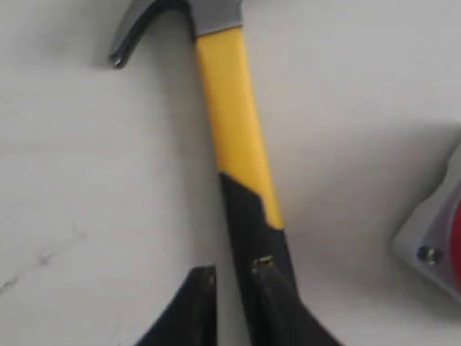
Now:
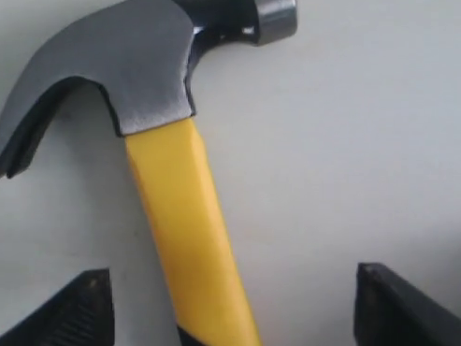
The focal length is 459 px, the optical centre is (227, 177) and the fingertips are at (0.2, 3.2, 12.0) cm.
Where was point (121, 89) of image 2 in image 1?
[199, 2]
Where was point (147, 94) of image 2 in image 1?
[215, 8]
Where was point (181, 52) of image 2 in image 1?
out of view
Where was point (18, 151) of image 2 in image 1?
[127, 47]
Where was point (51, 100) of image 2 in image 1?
[152, 13]
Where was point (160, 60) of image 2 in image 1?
out of view
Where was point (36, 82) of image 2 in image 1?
out of view
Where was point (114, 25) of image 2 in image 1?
out of view
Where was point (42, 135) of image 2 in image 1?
[139, 40]
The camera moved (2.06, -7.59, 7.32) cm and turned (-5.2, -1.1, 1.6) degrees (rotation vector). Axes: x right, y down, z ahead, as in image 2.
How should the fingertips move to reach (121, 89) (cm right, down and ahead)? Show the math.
In image 1: (199, 2)
Lens distortion: small
Corrected for the turn = (199, 2) rotated by (5.2, 1.1, -1.6) degrees = (201, -47)
Shift in y = -47 - 89 = -136 px
Pixels from centre = -47 - 177 = -224 px
Depth = (focal length * move down - pixels from centre * move ahead) / shift = (459 * (-7.59) - (-224) * 7.32) / (-136) = (-3483.81 - (-1639.68)) / (-136) = -1844.13 / (-136) = 13.6 cm
Right of the camera = (x - centre x) * depth / focal length = (121 - 227) * 13.6 / 459 = -3.1 cm
Down from the camera = (y - centre y) * depth / focal length = (89 - 177) * 13.6 / 459 = -2.6 cm
From the fingertips = (right, down, depth) - fingertips = (-3.1, -2.6, 13.6) - (0.2, 3.2, 12.0) = (-3.3, -5.8, 1.6) cm
If I closed now, would that point be between the fingertips? no
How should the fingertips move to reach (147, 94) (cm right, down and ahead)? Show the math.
In image 1: (215, 8)
Lens distortion: small
Corrected for the turn = (215, 8) rotated by (5.2, 1.1, -1.6) degrees = (218, -41)
Shift in y = -41 - 94 = -135 px
Pixels from centre = -41 - 177 = -218 px
Depth = (focal length * move down - pixels from centre * move ahead) / shift = (459 * (-7.59) - (-218) * 7.32) / (-135) = (-3483.81 - (-1595.76)) / (-135) = -1888.05 / (-135) = 14.0 cm
Right of the camera = (x - centre x) * depth / focal length = (147 - 227) * 14.0 / 459 = -2.4 cm
Down from the camera = (y - centre y) * depth / focal length = (94 - 177) * 14.0 / 459 = -2.5 cm
From the fingertips = (right, down, depth) - fingertips = (-2.4, -2.5, 14.0) - (0.2, 3.2, 12.0) = (-2.6, -5.7, 2.0) cm
If I closed now, would that point be between the fingertips? no
